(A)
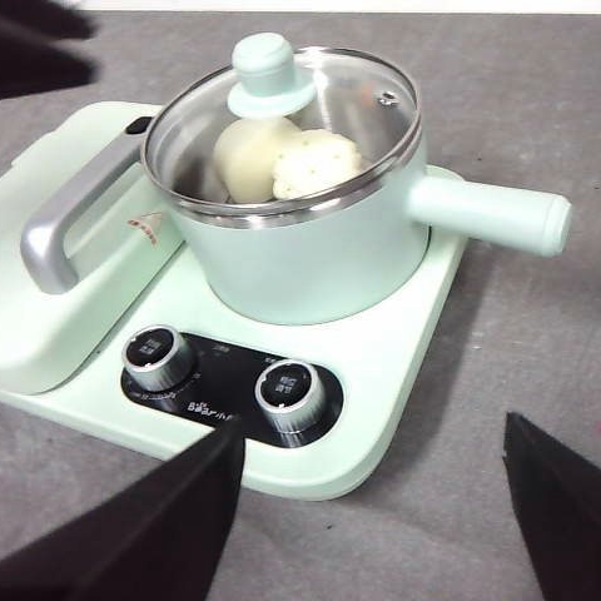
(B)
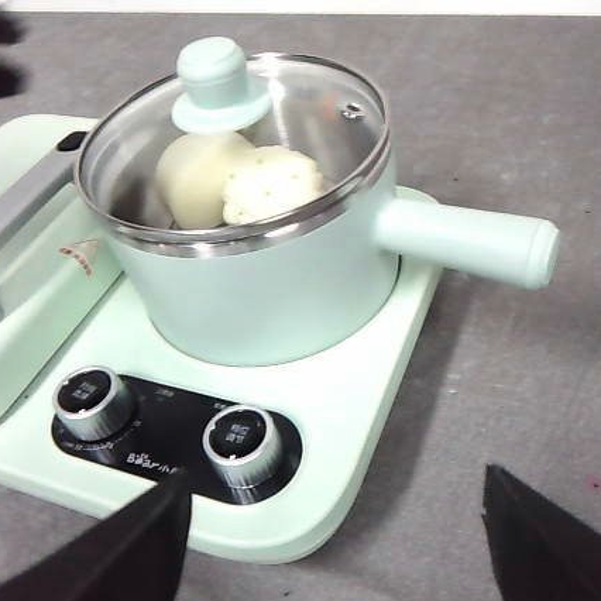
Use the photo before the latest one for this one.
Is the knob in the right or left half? left
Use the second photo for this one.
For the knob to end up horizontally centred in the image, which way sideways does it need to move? right
